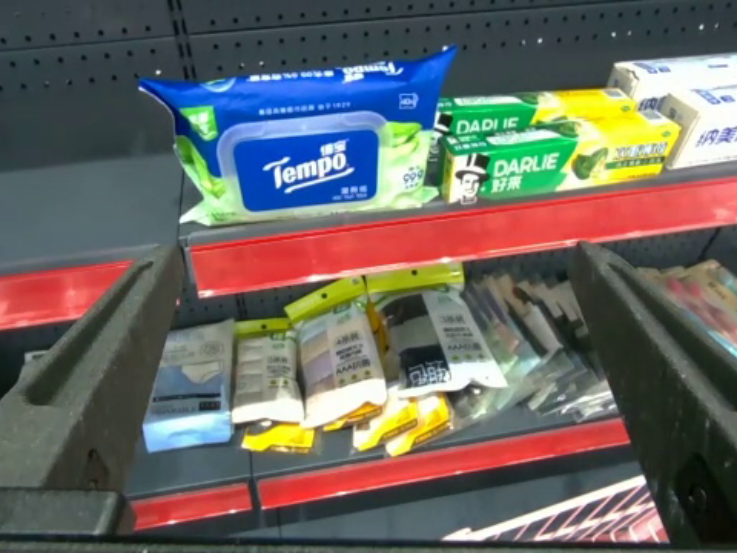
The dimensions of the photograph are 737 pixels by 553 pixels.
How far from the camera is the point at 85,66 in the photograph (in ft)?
1.588

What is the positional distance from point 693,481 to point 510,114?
0.981ft

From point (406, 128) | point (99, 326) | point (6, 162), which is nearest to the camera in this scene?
point (99, 326)

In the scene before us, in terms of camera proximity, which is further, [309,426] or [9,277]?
[309,426]

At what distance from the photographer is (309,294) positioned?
0.769 m

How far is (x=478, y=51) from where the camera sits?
542mm

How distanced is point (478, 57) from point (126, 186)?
38.1 cm

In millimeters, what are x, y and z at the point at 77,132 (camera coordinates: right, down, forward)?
(-264, -131, 440)

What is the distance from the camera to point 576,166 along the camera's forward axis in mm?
324

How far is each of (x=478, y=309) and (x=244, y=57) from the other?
0.441 m

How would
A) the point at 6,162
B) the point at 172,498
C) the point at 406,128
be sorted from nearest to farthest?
1. the point at 406,128
2. the point at 6,162
3. the point at 172,498

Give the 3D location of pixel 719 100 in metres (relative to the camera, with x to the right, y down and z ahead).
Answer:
(0.223, -0.112, 0.335)

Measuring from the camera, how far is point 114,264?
1.007 feet

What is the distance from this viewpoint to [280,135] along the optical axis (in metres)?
0.267

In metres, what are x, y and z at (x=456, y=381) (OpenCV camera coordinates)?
(0.102, 0.123, 0.596)

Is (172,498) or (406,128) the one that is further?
(172,498)

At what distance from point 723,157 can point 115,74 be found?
52.8 centimetres

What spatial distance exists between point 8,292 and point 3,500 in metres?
0.299

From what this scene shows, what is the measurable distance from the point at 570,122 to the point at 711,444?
0.292 m

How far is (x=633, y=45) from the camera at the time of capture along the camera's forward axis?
0.562m

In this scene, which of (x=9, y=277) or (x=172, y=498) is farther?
(x=172, y=498)

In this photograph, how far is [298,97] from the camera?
26.0 cm

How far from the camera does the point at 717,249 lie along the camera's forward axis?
0.866 m
